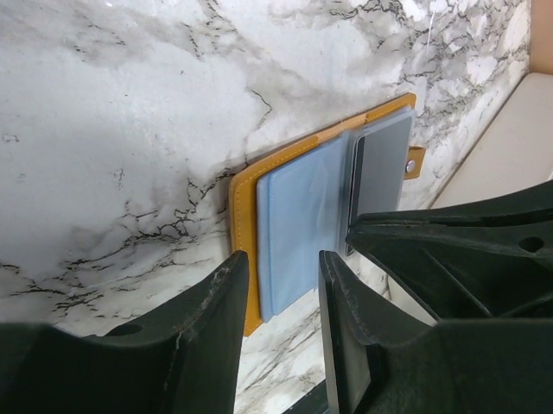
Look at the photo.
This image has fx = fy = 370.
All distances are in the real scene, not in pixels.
distance from the spot at pixel [117, 105] to the spot at pixel [417, 268] is roughly 14.9 centimetres
The spot at pixel [73, 188] lies at roughly 11.8 centimetres from the camera.
The depth of the spot at pixel [117, 105] is 11.8 centimetres.
The spot at pixel [311, 163] is at a depth of 18.7 centimetres.
From the look of it, the spot at pixel [371, 314] is 8.1 centimetres from the camera.
Looking through the camera, the spot at pixel [310, 130] is about 18.6 centimetres away.
In the comparison between the spot at pixel [417, 268] and the spot at pixel [322, 280], the closer to the camera is the spot at pixel [322, 280].
